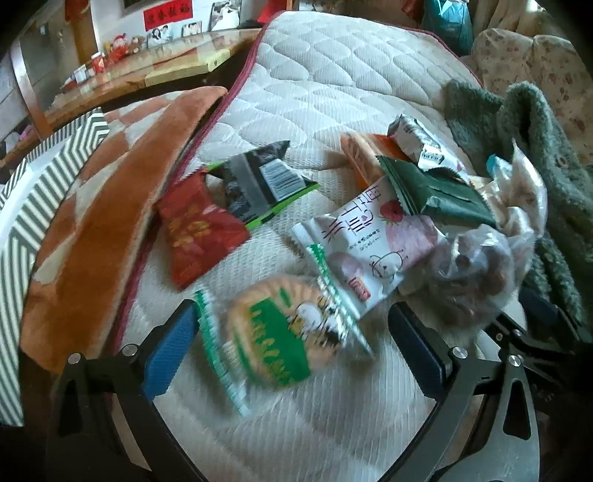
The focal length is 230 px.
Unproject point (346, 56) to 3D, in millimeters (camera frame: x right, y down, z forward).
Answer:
(94, -328, 297)

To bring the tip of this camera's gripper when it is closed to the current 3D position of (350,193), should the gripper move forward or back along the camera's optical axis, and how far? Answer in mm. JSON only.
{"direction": "forward", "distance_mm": 31}

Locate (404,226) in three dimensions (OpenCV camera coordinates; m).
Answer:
(0.060, -0.008, 0.112)

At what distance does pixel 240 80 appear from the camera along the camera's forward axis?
287 millimetres

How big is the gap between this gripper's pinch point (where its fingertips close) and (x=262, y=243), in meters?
0.04

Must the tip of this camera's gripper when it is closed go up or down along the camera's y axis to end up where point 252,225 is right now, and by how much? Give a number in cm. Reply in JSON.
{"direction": "up", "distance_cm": 4.5}

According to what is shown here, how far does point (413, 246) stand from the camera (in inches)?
4.24

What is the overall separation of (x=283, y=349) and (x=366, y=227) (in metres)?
0.07

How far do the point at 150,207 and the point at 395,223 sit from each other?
0.537 feet

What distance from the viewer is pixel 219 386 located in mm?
97

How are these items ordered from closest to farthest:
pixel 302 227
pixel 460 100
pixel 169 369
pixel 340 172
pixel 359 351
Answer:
pixel 169 369 → pixel 359 351 → pixel 302 227 → pixel 340 172 → pixel 460 100

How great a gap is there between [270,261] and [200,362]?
72 millimetres

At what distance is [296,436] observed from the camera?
8.3cm

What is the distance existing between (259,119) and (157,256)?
17.2 cm

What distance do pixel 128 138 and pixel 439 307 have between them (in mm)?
308

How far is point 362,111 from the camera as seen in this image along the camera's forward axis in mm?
256

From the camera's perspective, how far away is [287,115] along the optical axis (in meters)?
0.23

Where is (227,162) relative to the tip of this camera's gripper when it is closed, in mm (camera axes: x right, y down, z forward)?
(-41, -84, 3)

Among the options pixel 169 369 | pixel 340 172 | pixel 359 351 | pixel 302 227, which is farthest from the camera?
pixel 340 172

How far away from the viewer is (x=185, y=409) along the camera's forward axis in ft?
0.29

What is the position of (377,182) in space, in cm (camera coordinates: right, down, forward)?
(5.0, -3.5, 12.7)

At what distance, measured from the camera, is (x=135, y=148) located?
16.4 cm

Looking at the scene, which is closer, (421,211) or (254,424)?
(254,424)

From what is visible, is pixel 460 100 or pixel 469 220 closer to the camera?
pixel 469 220

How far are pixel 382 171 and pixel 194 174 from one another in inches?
4.90

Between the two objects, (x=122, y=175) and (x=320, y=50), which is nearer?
(x=122, y=175)

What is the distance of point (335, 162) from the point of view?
0.18m
